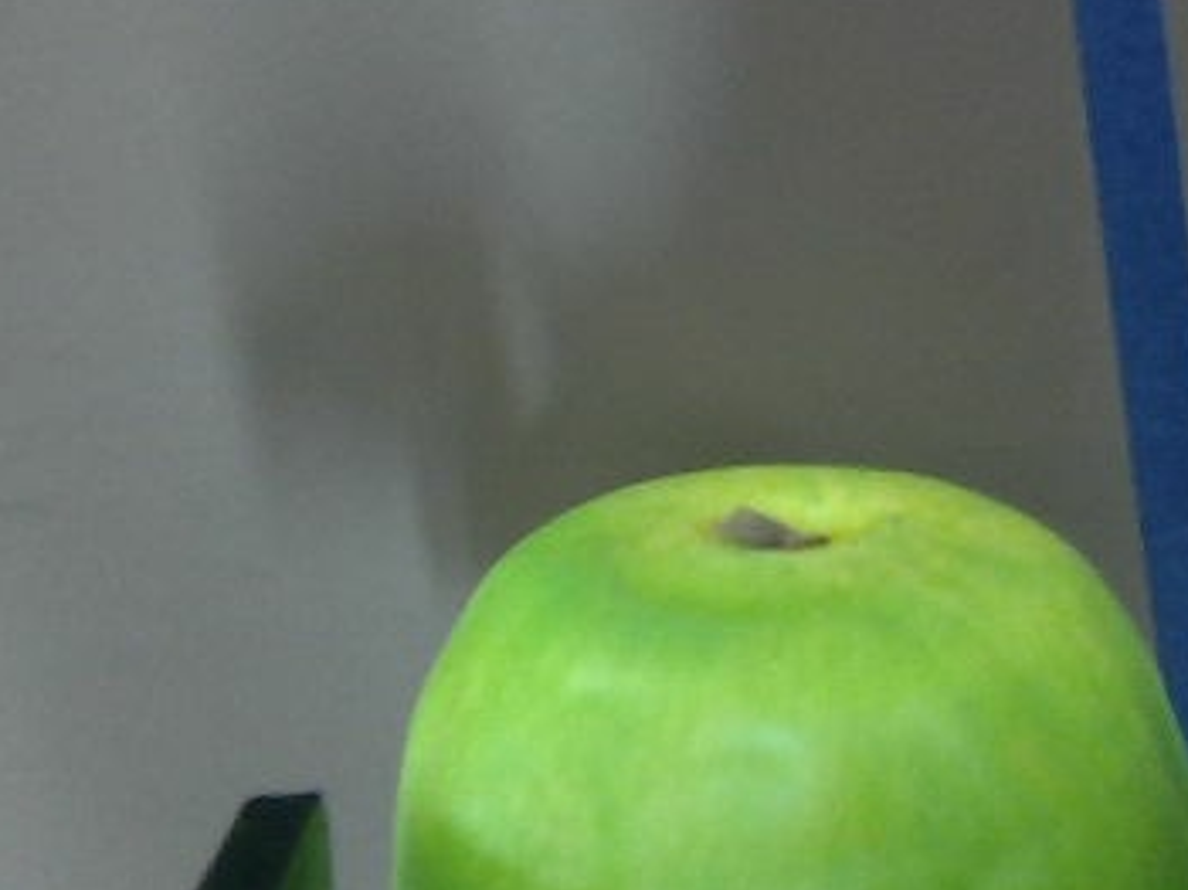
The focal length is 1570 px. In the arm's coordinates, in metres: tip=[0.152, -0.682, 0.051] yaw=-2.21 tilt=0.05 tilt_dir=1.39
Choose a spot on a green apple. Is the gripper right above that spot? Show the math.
Green apple: at (799, 769)
Where the gripper would land: (799, 822)
Error right in the picture ≈ 0.000 m
Error up in the picture ≈ 0.010 m
Picture right, in the arm's axes = (cos(yaw), sin(yaw)) = (cos(-2.21), sin(-2.21)) = (-0.597, -0.803)
Picture up, in the arm's axes = (-sin(yaw), cos(yaw)) = (0.803, -0.597)
Move = error right · picture right + error up · picture up = 0.000 · (-0.597, -0.803) + 0.010 · (0.803, -0.597) = (0.008, -0.006) m
New position = tip + move = (0.152, -0.682) + (0.008, -0.006) = (0.160, -0.688) m
Length of the move = √(0.008² + (-0.006)²) = 0.010 m
Lined up (within 0.02 m)? 0.010 < 0.02, so yes
